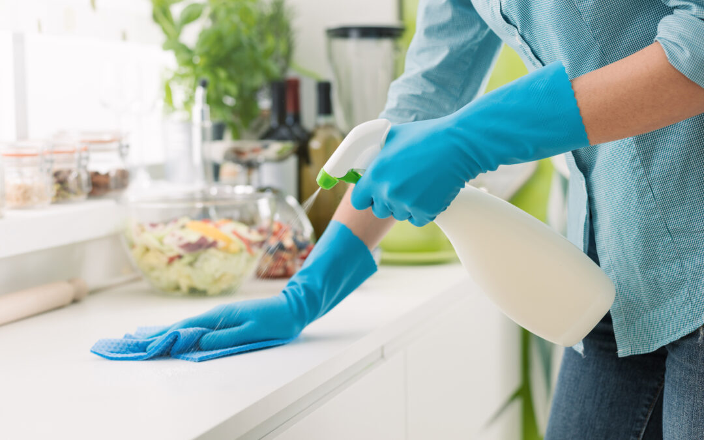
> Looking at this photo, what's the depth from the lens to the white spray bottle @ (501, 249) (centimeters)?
100.4 cm.
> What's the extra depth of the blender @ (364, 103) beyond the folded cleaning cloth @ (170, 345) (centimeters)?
68.3 cm.
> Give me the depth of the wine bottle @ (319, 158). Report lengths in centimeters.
162.8 cm.
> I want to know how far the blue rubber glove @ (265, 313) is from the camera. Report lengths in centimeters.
108.7 cm.
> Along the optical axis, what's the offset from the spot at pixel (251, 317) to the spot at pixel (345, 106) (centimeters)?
67.5 cm.
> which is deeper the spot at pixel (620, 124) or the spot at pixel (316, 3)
The spot at pixel (316, 3).
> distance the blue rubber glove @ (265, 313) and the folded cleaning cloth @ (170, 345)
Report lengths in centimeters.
10.0 cm.
